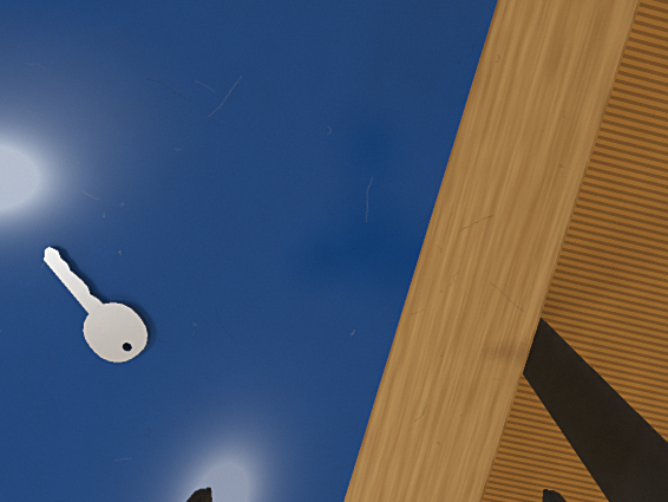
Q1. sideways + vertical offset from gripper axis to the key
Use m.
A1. 0.114 m to the left, then 0.013 m up.

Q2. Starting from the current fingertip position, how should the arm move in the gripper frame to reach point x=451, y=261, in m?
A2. 0.031 m to the right, then 0.035 m up, then 0.092 m forward.

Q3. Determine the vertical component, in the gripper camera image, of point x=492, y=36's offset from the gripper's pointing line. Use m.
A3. 0.123 m up.

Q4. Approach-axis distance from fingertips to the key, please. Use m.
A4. Around 0.084 m.

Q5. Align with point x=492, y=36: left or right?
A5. Right.

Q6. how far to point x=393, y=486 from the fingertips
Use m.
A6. Around 0.114 m.

